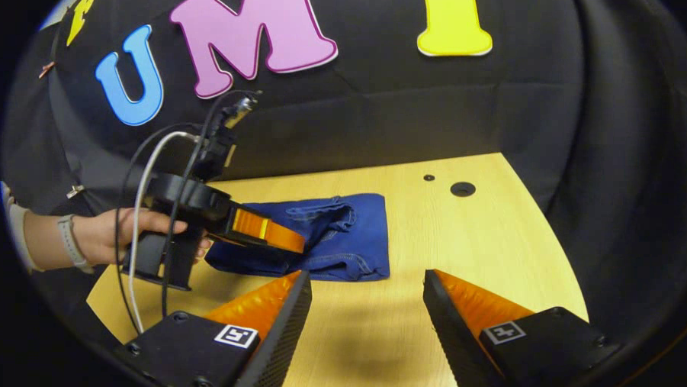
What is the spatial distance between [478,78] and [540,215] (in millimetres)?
328

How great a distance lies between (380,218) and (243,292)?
11.21 inches

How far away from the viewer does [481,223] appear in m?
0.374

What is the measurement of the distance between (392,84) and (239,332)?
1.582 ft

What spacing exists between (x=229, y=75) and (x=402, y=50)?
1.198 ft

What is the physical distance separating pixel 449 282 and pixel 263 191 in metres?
0.560

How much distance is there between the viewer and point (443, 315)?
10.5 cm

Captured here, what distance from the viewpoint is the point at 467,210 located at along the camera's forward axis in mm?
406

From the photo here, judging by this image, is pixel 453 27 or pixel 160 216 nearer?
pixel 160 216

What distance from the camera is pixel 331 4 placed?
0.314 metres

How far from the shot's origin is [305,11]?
0.326 m

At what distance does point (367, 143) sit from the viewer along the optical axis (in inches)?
21.38

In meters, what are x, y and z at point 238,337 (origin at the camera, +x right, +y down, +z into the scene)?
(-0.041, 0.065, 0.074)

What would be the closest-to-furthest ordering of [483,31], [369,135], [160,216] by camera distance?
[160,216]
[483,31]
[369,135]

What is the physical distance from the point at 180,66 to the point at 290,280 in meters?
0.594

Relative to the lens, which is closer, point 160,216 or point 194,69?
point 160,216

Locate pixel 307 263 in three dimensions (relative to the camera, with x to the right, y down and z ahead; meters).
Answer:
(-0.057, 0.126, 0.370)

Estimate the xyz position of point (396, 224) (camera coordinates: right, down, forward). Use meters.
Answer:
(0.094, 0.065, 0.426)

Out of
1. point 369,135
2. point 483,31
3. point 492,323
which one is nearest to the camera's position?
point 492,323

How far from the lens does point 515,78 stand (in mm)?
365

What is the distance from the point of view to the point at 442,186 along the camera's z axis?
1.557 feet

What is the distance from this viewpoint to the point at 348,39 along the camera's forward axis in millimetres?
364

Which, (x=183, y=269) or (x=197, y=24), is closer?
(x=183, y=269)
